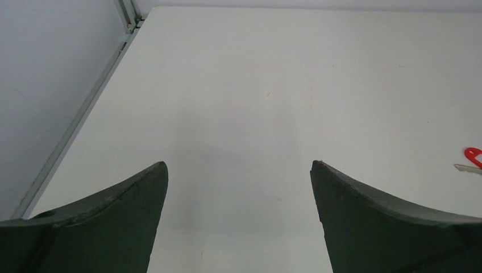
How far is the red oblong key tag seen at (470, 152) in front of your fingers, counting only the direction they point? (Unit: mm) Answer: Looks like 85 millimeters.
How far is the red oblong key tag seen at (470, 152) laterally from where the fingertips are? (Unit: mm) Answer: Looks like 269 millimeters to the right.
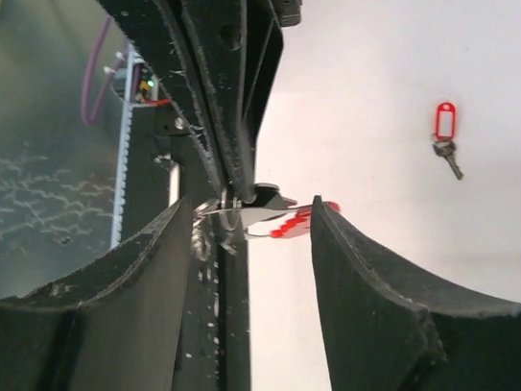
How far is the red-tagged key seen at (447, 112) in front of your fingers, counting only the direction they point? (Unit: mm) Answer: Looks like 277 millimeters.
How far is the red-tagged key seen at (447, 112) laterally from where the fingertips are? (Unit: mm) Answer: Looks like 236 millimeters to the right.
